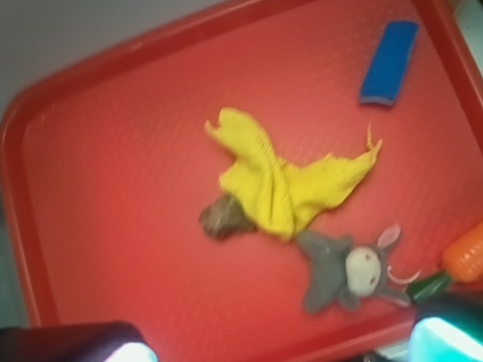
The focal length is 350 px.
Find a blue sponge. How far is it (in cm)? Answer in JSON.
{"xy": [385, 75], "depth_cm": 26.8}
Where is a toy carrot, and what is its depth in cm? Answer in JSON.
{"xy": [481, 246], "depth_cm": 24.5}
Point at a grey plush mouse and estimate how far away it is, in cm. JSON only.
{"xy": [348, 273], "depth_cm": 24.0}
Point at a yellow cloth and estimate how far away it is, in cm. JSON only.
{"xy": [282, 196], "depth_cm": 25.0}
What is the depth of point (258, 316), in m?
0.279
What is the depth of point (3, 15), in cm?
24.1
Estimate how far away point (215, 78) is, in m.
0.299
